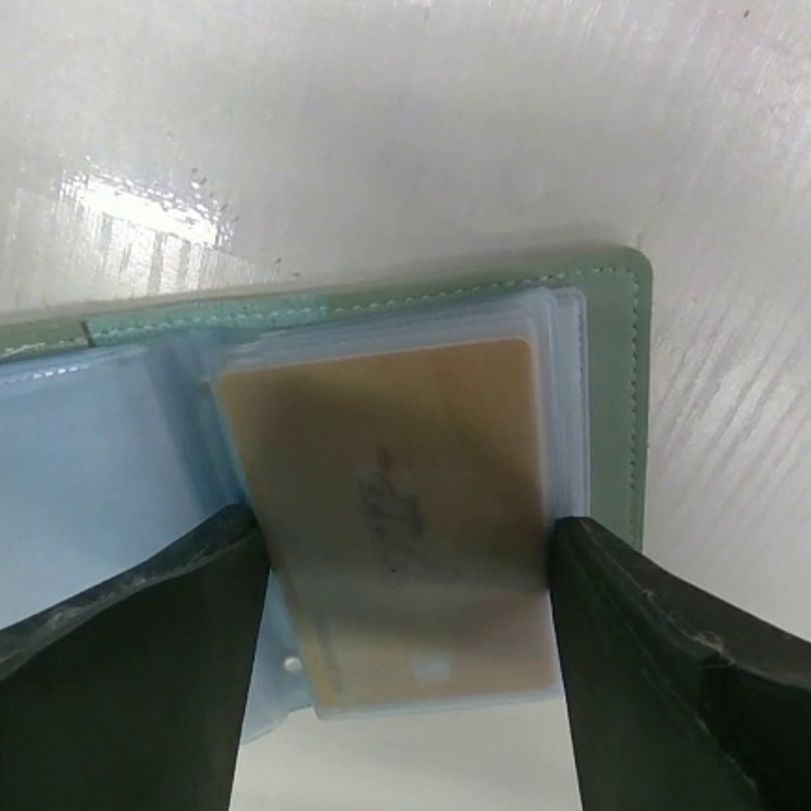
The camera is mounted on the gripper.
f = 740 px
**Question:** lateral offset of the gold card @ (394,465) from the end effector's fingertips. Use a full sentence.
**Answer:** The left/right displacement of the gold card relative to the tool tip is 0.2cm to the left.

